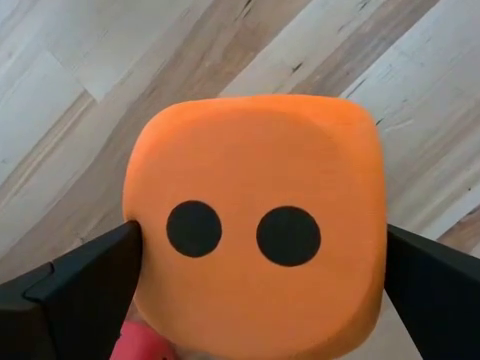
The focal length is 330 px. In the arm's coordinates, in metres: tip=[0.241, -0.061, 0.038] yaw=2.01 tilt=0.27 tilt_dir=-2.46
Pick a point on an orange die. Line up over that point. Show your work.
Orange die: pixel (253, 171)
Going straight down, the gripper lands at: (256, 239)
Gap right in the picture ≈ -0.001 m
Gap up in the picture ≈ 0.024 m
Picture right, in the arm's axes = (cos(yaw), sin(yaw)) = (cos(2.01), sin(2.01)) = (-0.425, 0.905)
Picture up, in the arm's axes = (-sin(yaw), cos(yaw)) = (-0.905, -0.425)
Move = gap right * picture right + gap up * picture up = -0.001 * (-0.425, 0.905) + 0.024 * (-0.905, -0.425) = (-0.021, -0.011) m
Goal = tip + move = (0.241, -0.061) + (-0.021, -0.011) = (0.220, -0.072) m
Length of the move = sqrt((-0.021)^2 + (-0.011)^2) = 0.024 m
Already lined up (within 0.02 m)? 0.024 >= 0.02, so no
